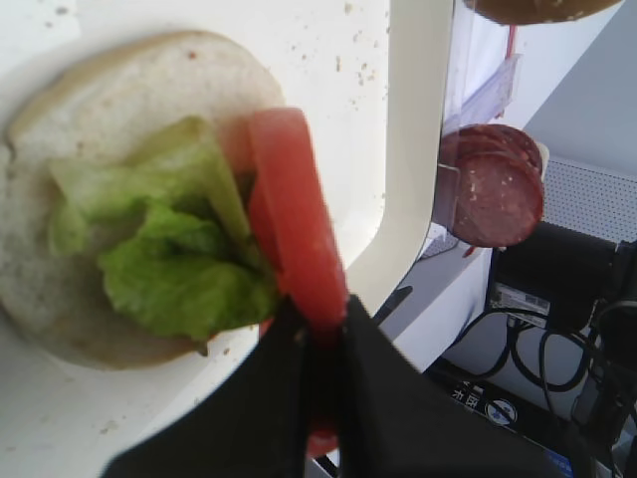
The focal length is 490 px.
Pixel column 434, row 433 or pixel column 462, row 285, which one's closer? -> pixel column 434, row 433
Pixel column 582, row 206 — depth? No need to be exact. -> 164 centimeters
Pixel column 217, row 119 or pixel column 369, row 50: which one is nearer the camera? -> pixel column 217, row 119
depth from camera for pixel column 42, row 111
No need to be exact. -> 9 centimeters
